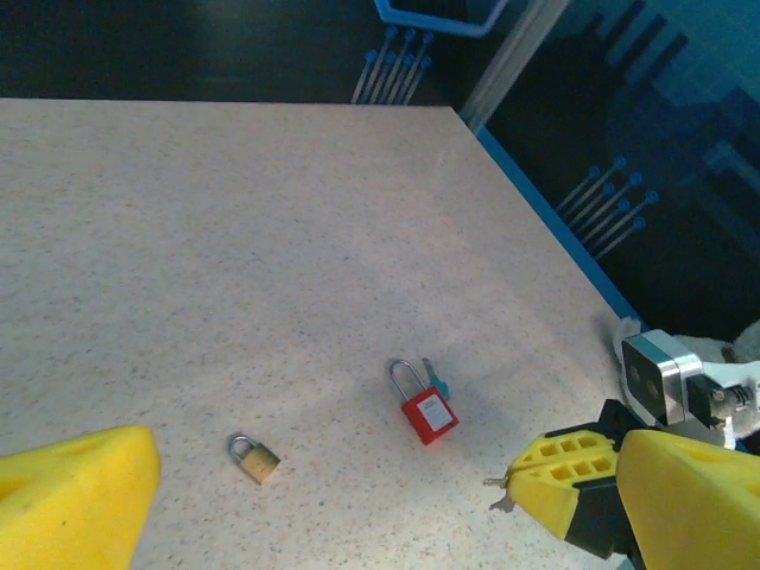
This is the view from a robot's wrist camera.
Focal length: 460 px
What does the red padlock located at (425, 410) measure across? Report lengths in millimetres.
Answer:
about 40 millimeters
Tell me the actual length of the red padlock located at (425, 410). Report lengths in millimetres.
Answer:
about 91 millimeters
